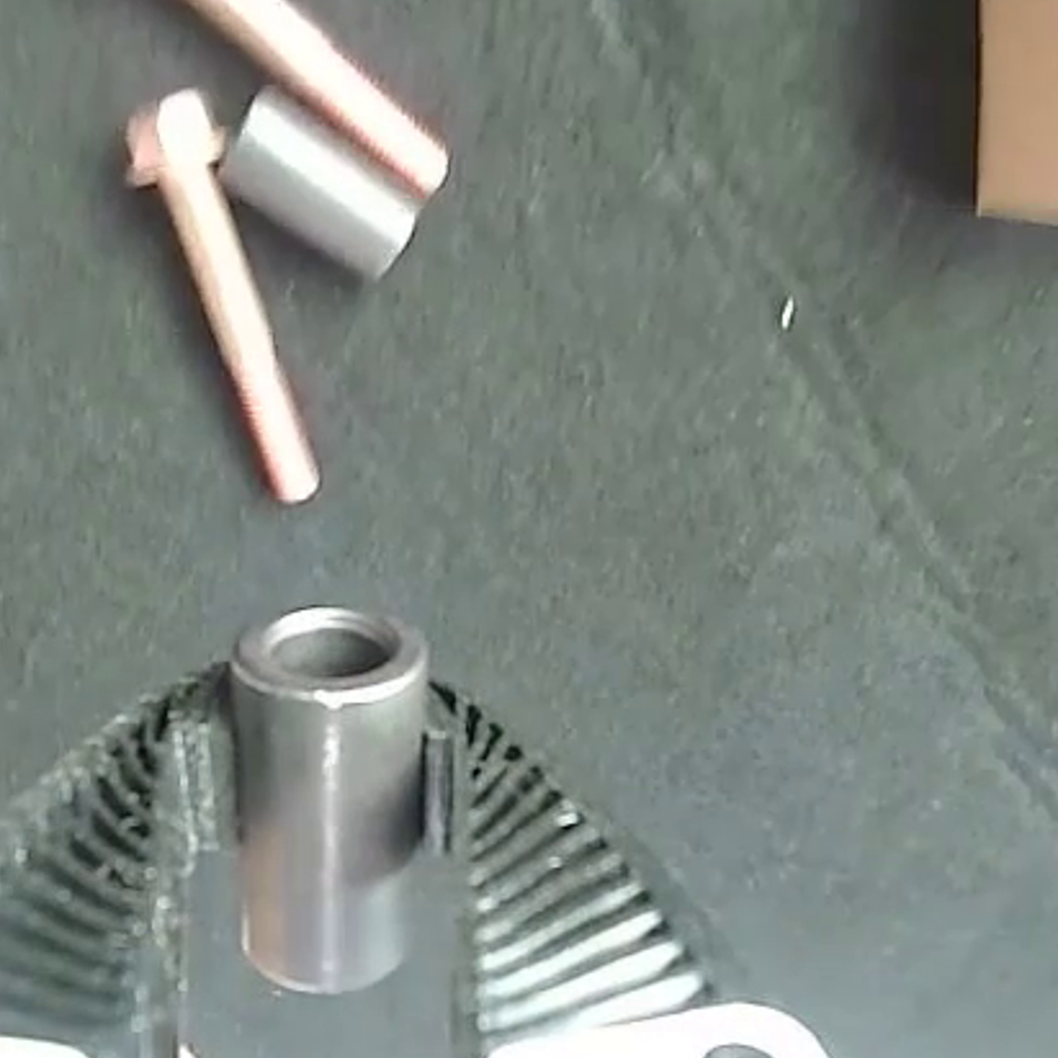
What's the minimum gripper opening that fits around the grey sleeve? (in centimeters) Round it. Leave out the unit. Answer: 2
How long is the grey sleeve in actual size? (in centimeters) Round it. Leave out the unit. Answer: 4
